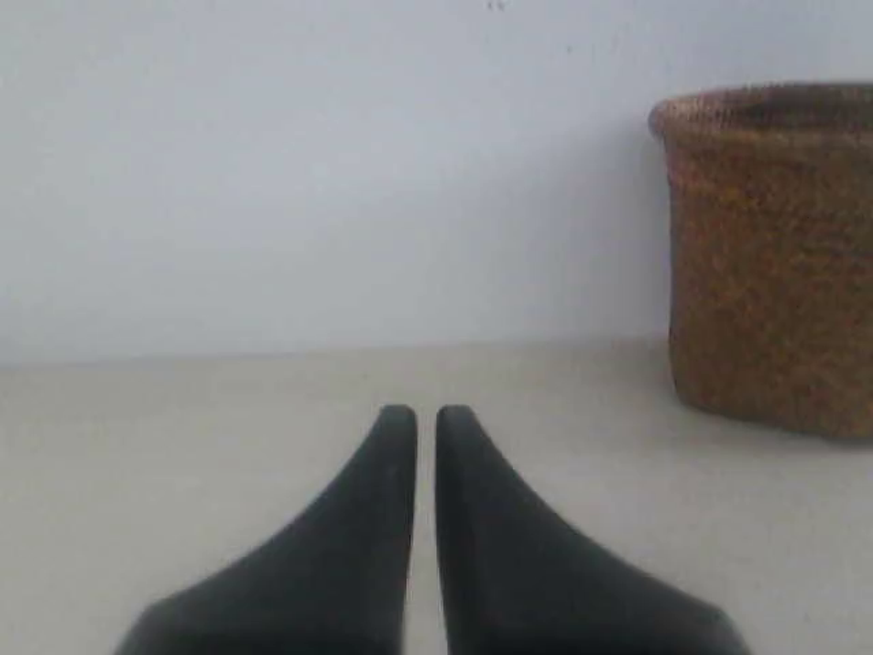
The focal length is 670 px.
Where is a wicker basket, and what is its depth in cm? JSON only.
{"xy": [768, 163], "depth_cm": 42.3}
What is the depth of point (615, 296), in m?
0.65
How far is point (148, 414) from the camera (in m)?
0.61
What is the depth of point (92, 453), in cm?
55.1
